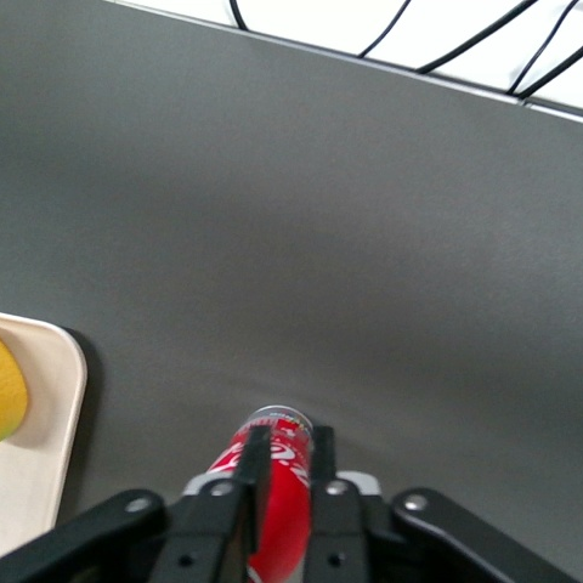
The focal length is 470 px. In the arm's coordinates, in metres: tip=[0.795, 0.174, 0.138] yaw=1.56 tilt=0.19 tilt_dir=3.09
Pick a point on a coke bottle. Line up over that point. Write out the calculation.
Coke bottle: pixel (272, 504)
Going straight down, the gripper lands at: (299, 388)
Error right in the image ≈ -0.005 m
Error up in the image ≈ -0.017 m
Image right, in the arm's axes = (cos(yaw), sin(yaw)) = (cos(1.56), sin(1.56)) = (0.011, 1.000)
Image up, in the arm's axes = (-sin(yaw), cos(yaw)) = (-1.000, 0.011)
Move = error right · image right + error up · image up = -0.005 · (0.011, 1.000) + (-0.017) · (-1.000, 0.011) = (0.017, -0.005) m
Goal = tip + move = (0.795, 0.174) + (0.017, -0.005) = (0.812, 0.169) m
Length of the move = √(0.017² + (-0.005)²) = 0.018 m
Lined up before the move (within 0.02 m)? 0.018 < 0.02, so yes
